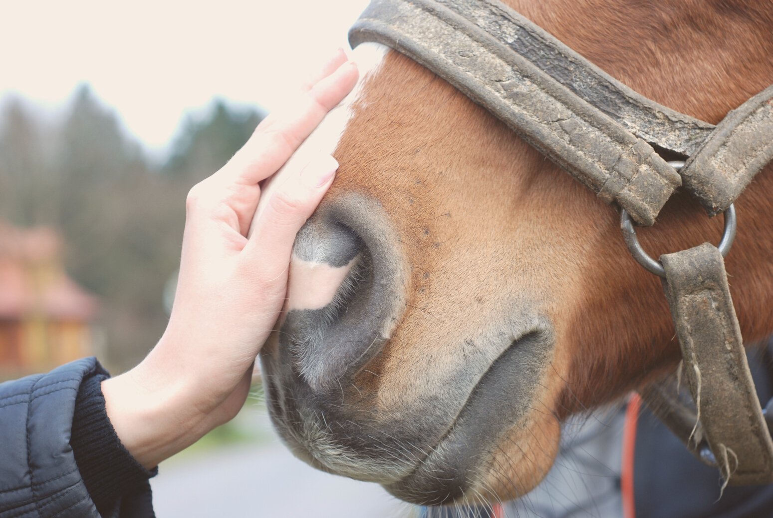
camera range to the black knit cuff located at (102, 450) (cm):
47
the metal ring on bridle located at (657, 264) - width (cm):
5
the metal ring on bridle located at (657, 264) depth value (cm):
45
